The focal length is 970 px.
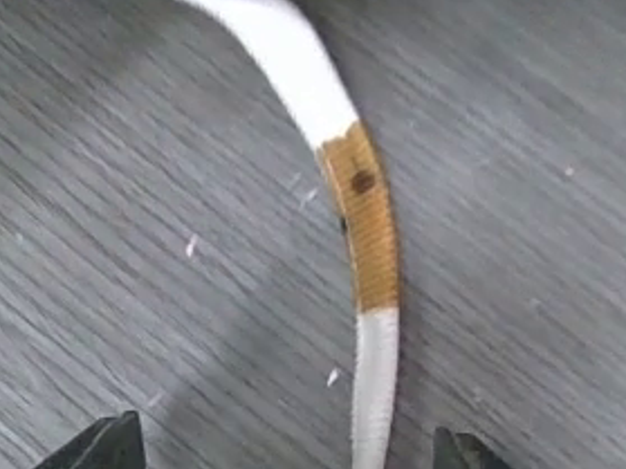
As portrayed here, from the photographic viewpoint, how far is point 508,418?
0.163 meters

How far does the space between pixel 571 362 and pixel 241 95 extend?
0.076 metres

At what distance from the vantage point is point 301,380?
0.554ft

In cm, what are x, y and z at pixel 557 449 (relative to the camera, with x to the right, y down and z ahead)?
(4.1, 3.6, 16.1)

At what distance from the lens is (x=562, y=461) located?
0.526 feet

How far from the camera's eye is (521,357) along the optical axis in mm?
165

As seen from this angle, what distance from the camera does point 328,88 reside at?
0.173 metres

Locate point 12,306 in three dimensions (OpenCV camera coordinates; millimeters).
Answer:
(-56, 13, 178)

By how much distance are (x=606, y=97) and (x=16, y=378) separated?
0.117 m

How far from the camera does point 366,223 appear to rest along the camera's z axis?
16.8cm

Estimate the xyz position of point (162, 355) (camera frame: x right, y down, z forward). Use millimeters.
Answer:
(-27, 22, 173)

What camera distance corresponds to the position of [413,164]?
0.571 feet

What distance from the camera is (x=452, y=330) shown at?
0.167 m

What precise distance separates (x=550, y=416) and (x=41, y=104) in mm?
109

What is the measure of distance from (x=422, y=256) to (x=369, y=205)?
0.013m

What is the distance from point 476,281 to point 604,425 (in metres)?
0.032

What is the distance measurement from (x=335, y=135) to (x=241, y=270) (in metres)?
0.029

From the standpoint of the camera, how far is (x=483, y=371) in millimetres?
165
